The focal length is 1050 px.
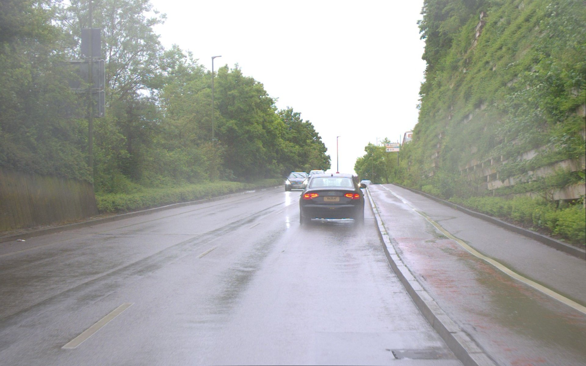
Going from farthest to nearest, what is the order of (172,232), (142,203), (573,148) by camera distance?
(142,203) → (172,232) → (573,148)

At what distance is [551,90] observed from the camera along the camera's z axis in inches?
1070

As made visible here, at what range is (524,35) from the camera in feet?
125

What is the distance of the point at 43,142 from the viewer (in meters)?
25.9

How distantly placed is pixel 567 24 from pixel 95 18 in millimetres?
17318

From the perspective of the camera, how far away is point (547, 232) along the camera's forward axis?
19.5 metres

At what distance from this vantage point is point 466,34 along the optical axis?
253 feet

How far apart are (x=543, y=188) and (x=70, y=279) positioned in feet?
51.1

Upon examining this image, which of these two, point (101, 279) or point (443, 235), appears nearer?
point (101, 279)

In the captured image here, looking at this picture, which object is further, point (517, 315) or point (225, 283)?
point (225, 283)

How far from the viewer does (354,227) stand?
89.7 feet

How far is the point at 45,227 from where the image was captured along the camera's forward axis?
24034mm

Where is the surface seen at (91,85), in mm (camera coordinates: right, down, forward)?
(-5950, -2763, 31145)

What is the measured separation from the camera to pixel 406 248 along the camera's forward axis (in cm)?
1818

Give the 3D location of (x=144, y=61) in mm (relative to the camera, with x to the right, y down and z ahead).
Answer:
(-5919, -4709, 42136)

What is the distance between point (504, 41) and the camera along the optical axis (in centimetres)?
4550

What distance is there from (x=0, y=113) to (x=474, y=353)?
1707 cm

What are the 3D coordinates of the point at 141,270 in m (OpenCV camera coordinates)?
(-2.16, 1.31, 15.12)

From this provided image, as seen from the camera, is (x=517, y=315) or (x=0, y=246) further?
(x=0, y=246)

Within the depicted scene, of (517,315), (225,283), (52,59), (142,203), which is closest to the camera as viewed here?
(517,315)

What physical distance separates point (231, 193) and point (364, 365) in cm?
4685

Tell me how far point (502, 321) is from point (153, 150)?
1309 inches

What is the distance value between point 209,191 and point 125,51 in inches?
430
